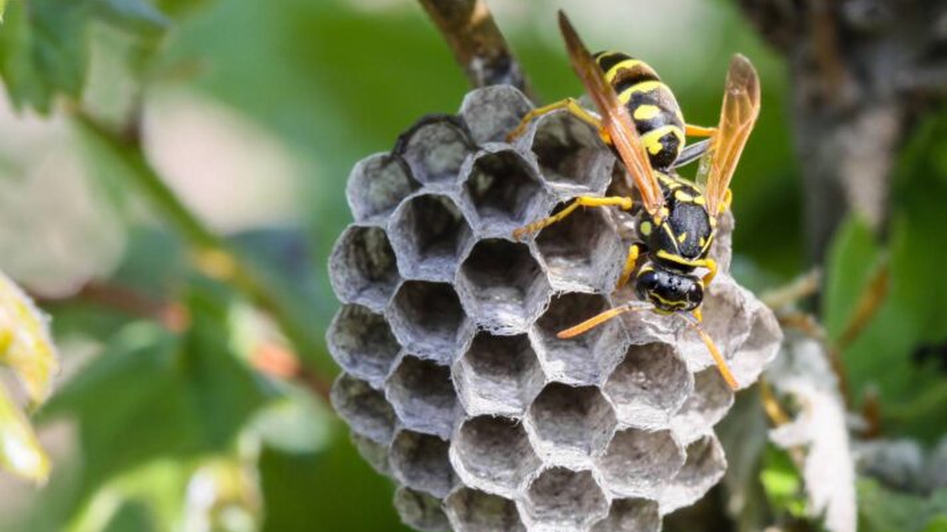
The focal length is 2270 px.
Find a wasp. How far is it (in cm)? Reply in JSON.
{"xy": [657, 178], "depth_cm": 13.7}
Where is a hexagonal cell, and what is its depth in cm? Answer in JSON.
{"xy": [503, 286], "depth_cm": 13.4}
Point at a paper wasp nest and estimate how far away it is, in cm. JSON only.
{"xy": [503, 353], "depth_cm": 13.4}
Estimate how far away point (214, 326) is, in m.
0.175
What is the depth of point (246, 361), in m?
0.173
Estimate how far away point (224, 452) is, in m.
0.171
